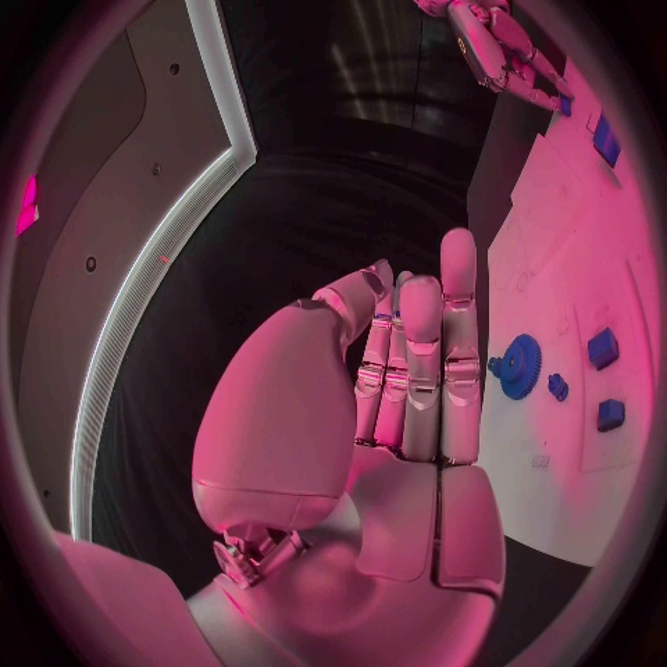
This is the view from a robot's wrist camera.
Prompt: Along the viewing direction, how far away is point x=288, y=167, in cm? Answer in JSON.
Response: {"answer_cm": 114.6}

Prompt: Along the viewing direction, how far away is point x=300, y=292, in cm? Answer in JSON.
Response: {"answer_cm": 76.7}

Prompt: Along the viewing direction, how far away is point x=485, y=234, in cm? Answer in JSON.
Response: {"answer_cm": 31.5}

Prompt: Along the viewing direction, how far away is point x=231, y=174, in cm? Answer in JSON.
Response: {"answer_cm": 121.0}

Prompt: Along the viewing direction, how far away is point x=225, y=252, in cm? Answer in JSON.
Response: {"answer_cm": 91.4}

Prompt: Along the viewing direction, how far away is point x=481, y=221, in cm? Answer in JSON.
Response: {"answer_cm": 34.6}

